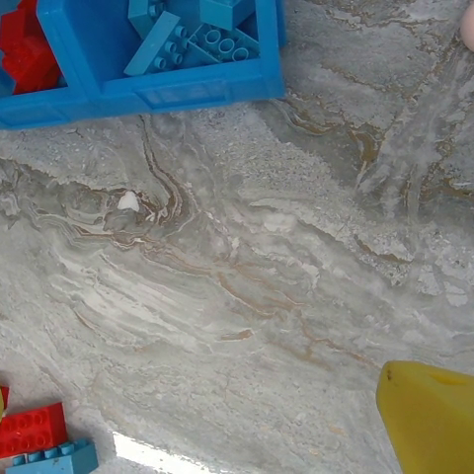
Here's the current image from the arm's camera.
Should the TCP slide left or right to align with the red lego @ [36, 430]? left
Should the TCP slide left or right to align with the light blue brick @ [160, 51]? left
Along the gripper's pointing direction, would the light blue brick @ [160, 51] lie beyond a 20 centimeters advance? yes
